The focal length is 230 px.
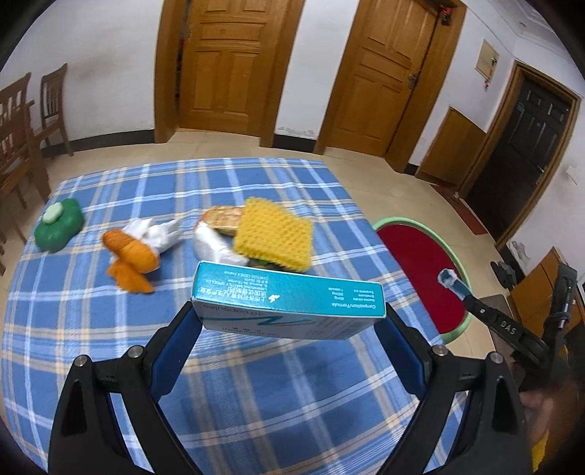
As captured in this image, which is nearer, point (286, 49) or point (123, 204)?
point (123, 204)

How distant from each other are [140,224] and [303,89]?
1.64 m

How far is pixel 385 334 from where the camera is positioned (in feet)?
0.31

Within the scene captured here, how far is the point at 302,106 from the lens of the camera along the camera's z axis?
1.48 m

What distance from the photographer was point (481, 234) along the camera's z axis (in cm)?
167.7

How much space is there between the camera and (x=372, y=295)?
0.10m

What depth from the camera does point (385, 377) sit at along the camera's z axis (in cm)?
17.6

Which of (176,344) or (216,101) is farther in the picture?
(216,101)

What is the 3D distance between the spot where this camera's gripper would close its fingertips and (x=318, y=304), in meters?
0.04

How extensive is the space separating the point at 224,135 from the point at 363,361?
1.99 meters

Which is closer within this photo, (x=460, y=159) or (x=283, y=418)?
(x=283, y=418)

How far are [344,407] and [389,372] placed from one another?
0.06 meters

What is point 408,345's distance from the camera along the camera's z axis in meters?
0.07

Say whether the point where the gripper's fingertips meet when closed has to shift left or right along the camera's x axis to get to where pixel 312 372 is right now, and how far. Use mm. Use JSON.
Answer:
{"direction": "right", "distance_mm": 21}

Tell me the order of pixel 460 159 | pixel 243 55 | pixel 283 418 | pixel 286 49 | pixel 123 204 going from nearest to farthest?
1. pixel 283 418
2. pixel 123 204
3. pixel 286 49
4. pixel 243 55
5. pixel 460 159

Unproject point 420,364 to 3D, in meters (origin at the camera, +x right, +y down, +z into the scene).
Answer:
(0.048, 0.045, 0.063)

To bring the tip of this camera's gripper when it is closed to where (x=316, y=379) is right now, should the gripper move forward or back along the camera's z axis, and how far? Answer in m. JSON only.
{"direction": "forward", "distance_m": 0.039}

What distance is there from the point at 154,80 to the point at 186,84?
38.4 cm

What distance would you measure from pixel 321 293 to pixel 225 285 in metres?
0.04

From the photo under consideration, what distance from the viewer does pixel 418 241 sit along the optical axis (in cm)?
40.9

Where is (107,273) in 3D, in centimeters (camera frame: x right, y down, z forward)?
(-20.2, 3.5, 18.7)

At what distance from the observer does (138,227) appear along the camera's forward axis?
0.630ft

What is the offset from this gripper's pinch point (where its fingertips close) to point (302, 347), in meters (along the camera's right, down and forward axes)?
(0.012, 0.062, 0.058)

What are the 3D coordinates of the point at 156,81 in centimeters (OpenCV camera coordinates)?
(-98.3, -118.4, 112.2)

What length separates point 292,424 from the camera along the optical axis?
138mm

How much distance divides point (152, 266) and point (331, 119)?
5.891 feet

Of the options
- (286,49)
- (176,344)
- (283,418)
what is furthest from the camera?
(286,49)
